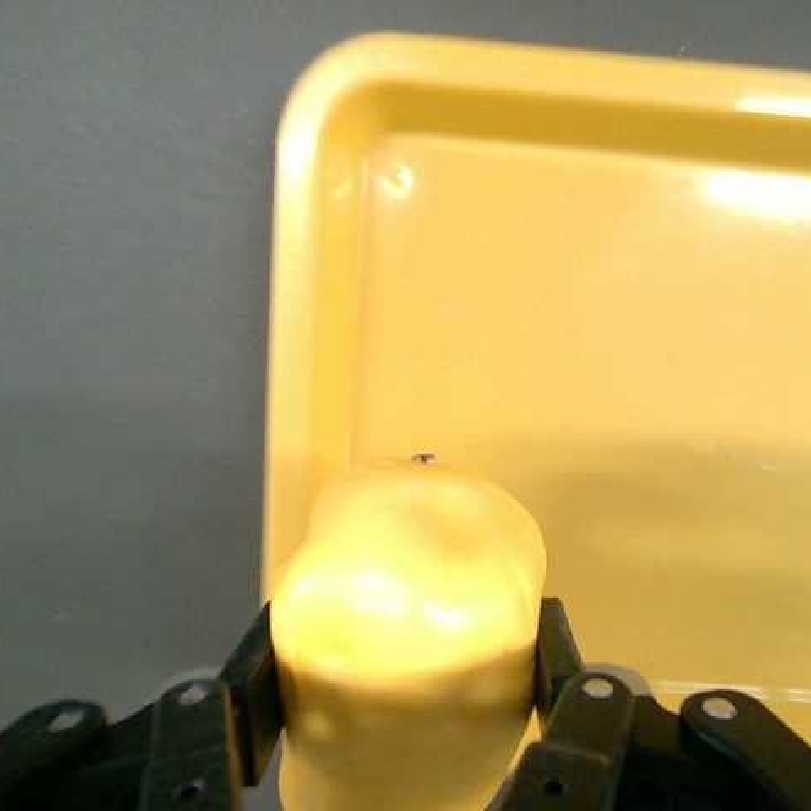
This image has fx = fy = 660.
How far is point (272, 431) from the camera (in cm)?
22.9
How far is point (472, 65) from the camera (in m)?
0.211
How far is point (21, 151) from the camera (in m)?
0.240
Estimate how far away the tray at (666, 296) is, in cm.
25.0
